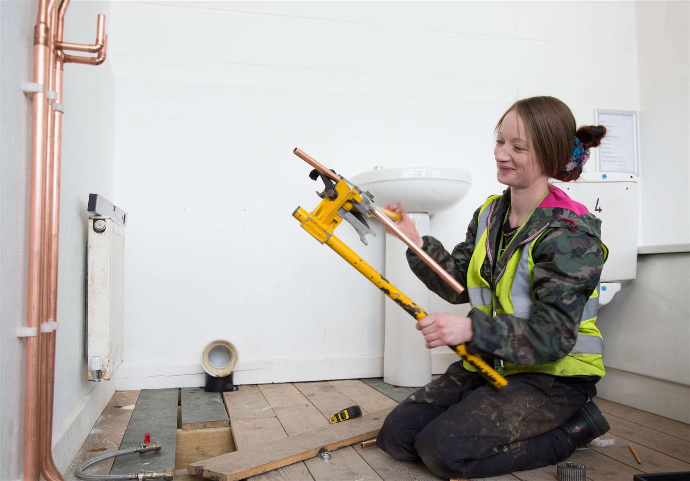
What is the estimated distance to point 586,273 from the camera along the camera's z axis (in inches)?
50.7

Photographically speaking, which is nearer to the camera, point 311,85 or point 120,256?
point 120,256

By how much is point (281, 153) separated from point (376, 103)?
0.53 m

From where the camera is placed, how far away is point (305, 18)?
2.57m

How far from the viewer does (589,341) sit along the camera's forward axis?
1401 mm

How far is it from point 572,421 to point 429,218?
119 centimetres

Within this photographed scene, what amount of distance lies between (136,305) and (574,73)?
2.45 m

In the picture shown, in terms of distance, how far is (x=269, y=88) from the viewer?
8.23 ft

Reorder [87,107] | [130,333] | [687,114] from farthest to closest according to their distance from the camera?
[687,114] → [130,333] → [87,107]

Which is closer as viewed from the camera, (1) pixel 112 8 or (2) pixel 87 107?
(2) pixel 87 107

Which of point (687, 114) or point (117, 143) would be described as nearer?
point (117, 143)

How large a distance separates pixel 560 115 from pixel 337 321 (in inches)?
57.2

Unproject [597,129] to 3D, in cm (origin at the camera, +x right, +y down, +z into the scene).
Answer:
(65, -29, 144)

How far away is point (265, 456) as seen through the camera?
143 centimetres

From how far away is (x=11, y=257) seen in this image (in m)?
1.01

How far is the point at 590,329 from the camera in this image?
1.41 meters

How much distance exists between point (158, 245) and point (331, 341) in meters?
0.87

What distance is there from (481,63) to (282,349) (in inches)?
67.6

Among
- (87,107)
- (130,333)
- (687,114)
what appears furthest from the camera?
(687,114)

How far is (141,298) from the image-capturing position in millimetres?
2318

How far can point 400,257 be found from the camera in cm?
239

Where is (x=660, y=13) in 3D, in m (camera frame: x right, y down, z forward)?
(1.64, -1.18, 2.91)

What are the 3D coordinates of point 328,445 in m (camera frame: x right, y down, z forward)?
(-0.05, 0.56, 1.54)
